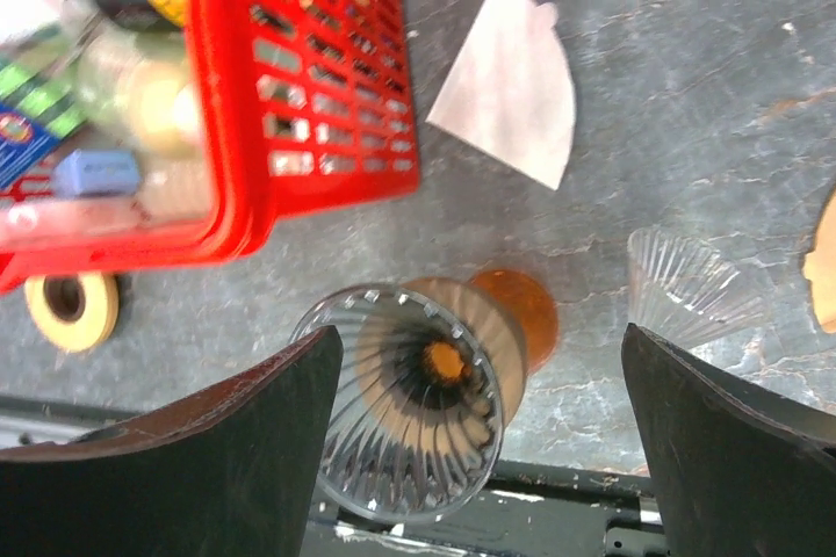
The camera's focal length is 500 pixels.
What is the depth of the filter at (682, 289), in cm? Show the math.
Real size ≈ 9.6 cm
Edges: (629, 263), (753, 325)
Size in pixels = √((753 - 629)² + (325 - 263)²) = 139 px
Depth = focal length · real size / size in pixels = 500 · 9.6 / 139 = 34.5 cm
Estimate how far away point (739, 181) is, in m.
0.342
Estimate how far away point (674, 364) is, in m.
0.111
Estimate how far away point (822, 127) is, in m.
0.324
